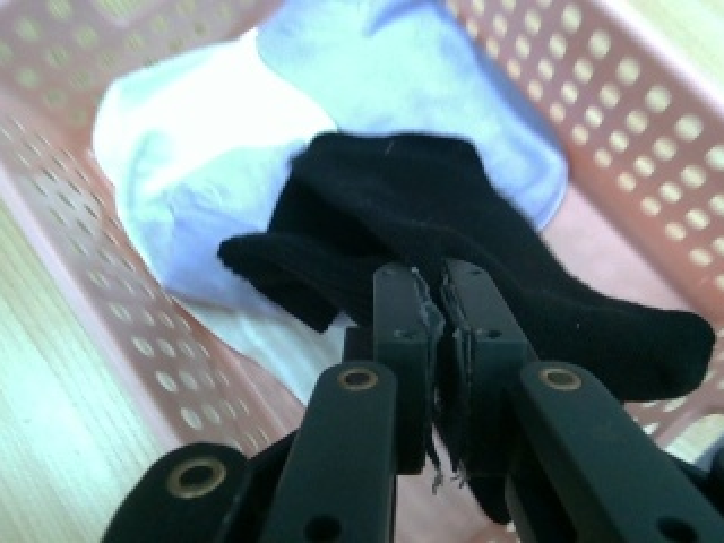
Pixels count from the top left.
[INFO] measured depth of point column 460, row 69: 246 mm
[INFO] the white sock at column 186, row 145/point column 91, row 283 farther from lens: the white sock at column 186, row 145
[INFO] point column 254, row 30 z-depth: 269 mm
